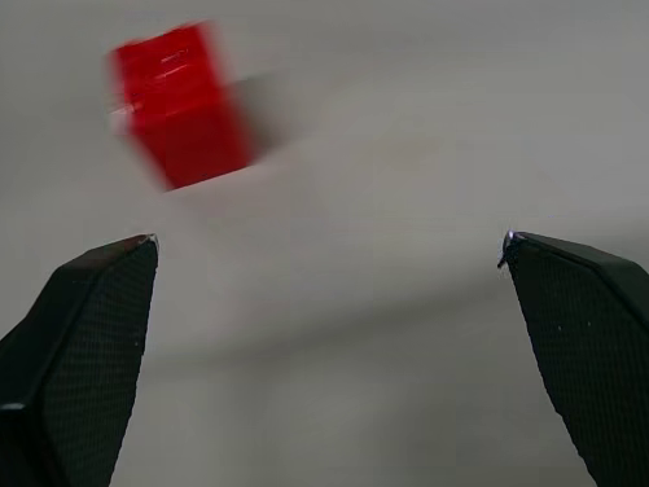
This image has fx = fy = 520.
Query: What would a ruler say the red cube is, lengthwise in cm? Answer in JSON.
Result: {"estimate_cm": 4.2}
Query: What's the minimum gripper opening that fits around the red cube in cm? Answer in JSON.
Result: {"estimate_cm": 2.7}
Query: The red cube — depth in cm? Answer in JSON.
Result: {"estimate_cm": 13.5}
